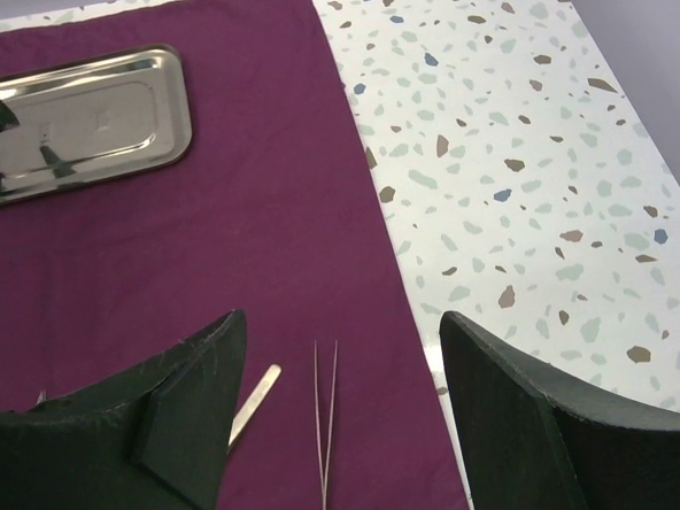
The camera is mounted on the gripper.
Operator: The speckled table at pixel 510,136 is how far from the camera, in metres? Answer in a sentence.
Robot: Its depth is about 0.455 m.
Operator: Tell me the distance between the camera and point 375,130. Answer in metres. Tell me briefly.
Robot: Around 0.463 m.
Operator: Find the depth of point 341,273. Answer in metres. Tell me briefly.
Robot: Around 0.397 m.
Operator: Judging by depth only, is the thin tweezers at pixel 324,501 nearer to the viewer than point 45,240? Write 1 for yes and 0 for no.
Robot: 1
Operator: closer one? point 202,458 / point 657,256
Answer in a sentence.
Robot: Pretty sure it's point 202,458.
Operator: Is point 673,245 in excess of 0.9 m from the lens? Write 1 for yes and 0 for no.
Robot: 0
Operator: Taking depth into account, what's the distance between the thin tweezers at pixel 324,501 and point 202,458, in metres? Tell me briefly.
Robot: About 0.255 m.
